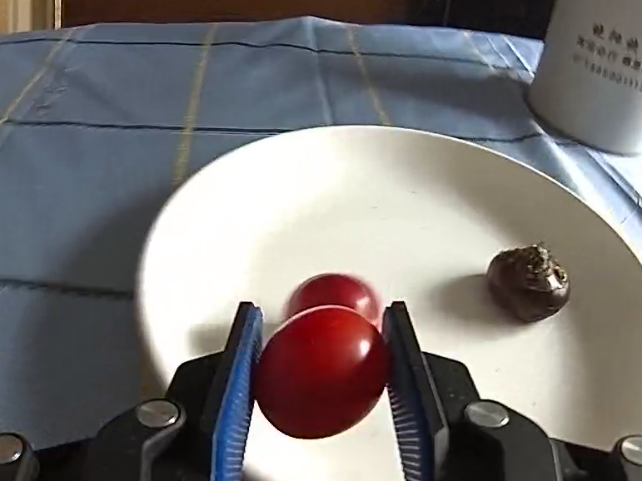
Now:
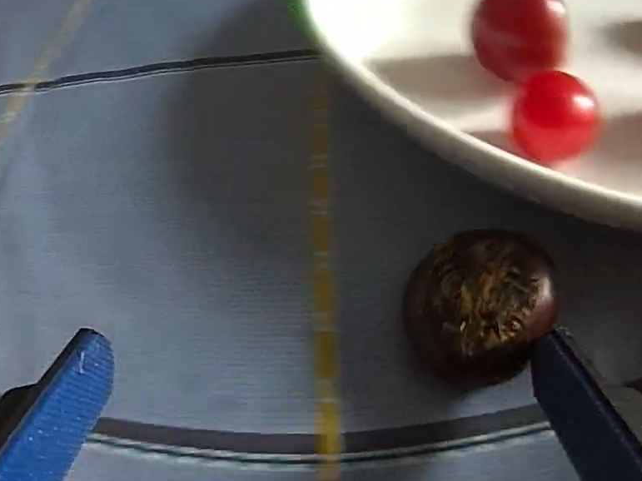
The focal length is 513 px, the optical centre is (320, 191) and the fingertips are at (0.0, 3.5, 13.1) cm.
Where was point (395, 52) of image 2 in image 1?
[226, 321]
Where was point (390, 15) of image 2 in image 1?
[228, 272]
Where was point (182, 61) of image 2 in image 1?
[44, 281]
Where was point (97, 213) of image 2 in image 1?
out of view
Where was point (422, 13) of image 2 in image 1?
[266, 268]
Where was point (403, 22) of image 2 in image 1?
[247, 278]
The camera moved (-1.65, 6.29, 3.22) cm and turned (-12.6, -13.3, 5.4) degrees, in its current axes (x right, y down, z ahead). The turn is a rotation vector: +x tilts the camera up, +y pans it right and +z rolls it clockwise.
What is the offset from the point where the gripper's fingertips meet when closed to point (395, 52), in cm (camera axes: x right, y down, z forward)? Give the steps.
Same point in image 1: (226, 321)
Lens distortion: small
Without the rotation = (226, 321) rotated by (12.6, 13.3, -5.4) degrees = (354, 207)
Disparity in y = 207 - 52 = 155 px
Pixels from centre = 207 - 191 = 16 px
Depth = (focal length × move down - pixels from centre × move ahead) / disparity = (513 × 6.29 - 16 × 3.22) / 155 = (3226.77 - 51.52) / 155 = 3175.25 / 155 = 20.5 cm
Right of the camera ≈ 3.1 cm
Down from the camera ≈ -5.7 cm
From the fingertips = (right, down, depth) - fingertips = (3.1, -5.7, 20.5) - (0.0, 3.5, 13.1) = (3.1, -9.2, 7.4) cm
Would the fingertips close on that exact spot? no
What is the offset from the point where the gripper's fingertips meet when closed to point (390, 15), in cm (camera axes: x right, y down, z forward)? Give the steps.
Same point in image 1: (228, 272)
Lens distortion: too large to triangulate
Depth by eye ≈ 21.9 cm
Right of the camera ≈ 3.1 cm
Down from the camera ≈ -7.9 cm
From the fingertips = (right, down, depth) - fingertips = (3.1, -7.9, 21.9) - (0.0, 3.5, 13.1) = (3.1, -11.4, 8.8) cm
Would the fingertips close on that exact spot? no
